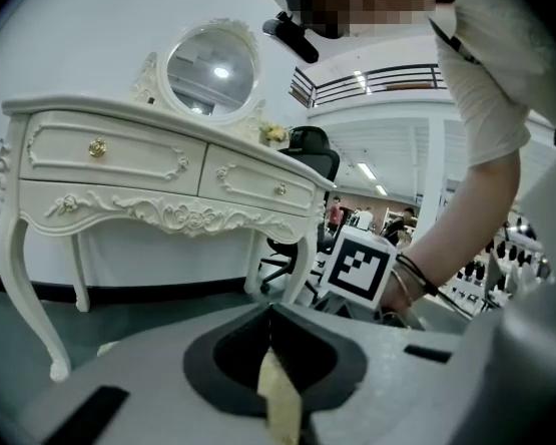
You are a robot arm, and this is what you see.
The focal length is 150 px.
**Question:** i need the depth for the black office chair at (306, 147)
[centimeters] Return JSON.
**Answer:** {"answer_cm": 85.9}

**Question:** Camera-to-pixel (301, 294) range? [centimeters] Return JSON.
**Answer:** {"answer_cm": 108.0}

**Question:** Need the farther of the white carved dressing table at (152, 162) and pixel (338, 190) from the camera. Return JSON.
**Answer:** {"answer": "pixel (338, 190)"}

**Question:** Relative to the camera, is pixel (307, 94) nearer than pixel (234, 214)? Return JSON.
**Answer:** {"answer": false}

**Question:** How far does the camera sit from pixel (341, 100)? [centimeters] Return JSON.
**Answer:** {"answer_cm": 241.0}

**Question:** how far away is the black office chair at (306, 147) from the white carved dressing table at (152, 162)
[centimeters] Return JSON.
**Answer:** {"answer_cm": 82.4}

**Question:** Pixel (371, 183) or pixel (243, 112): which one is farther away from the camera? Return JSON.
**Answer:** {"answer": "pixel (371, 183)"}

